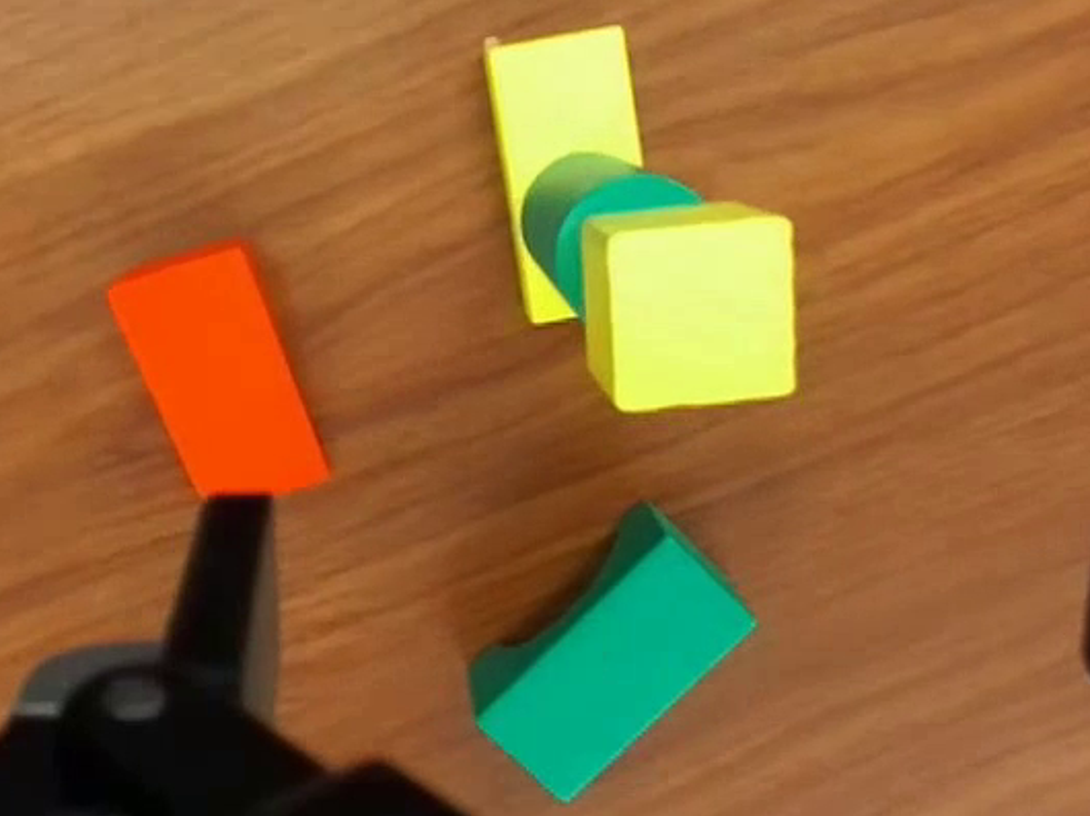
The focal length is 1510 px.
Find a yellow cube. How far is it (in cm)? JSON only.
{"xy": [689, 266], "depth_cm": 25.5}
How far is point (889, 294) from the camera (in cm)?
36.4
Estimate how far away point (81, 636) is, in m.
0.376
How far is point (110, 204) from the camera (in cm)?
35.2
